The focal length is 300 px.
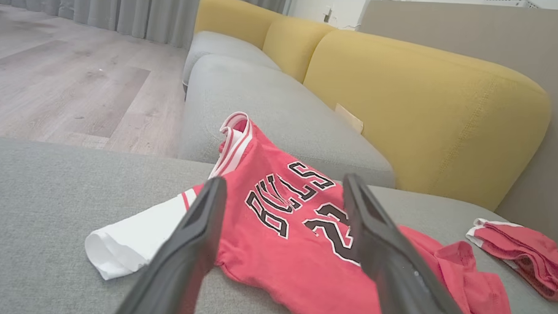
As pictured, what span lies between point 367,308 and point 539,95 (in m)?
0.82

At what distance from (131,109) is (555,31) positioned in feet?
5.47

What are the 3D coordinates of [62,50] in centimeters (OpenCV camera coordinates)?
(-151.4, -74.8, 206.8)

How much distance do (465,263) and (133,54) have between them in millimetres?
2825

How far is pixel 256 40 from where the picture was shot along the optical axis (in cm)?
278.8

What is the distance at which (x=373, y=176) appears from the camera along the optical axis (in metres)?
0.78

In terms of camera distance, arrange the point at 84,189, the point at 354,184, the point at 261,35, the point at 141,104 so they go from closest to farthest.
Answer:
the point at 354,184 < the point at 84,189 < the point at 141,104 < the point at 261,35

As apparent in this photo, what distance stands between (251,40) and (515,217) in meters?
2.50

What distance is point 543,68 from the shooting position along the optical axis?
823mm

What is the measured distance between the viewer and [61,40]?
2.29 metres

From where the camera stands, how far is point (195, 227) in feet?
0.26

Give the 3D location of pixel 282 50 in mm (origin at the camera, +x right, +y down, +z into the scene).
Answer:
(28, -753, 2129)

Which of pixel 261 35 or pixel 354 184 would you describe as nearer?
pixel 354 184

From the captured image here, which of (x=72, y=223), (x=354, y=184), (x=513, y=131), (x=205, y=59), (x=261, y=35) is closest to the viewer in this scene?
(x=354, y=184)

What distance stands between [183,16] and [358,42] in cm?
276.6

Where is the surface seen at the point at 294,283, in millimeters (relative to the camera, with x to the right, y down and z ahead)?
(14, 111, 261)

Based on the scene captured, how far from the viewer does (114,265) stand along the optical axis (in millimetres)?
233

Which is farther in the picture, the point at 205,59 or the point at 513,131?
the point at 205,59

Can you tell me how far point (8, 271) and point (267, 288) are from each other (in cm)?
19.4

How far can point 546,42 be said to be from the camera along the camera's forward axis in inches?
32.50

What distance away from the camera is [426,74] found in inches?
33.97

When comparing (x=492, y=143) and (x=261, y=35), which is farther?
(x=261, y=35)

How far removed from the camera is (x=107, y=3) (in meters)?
3.14
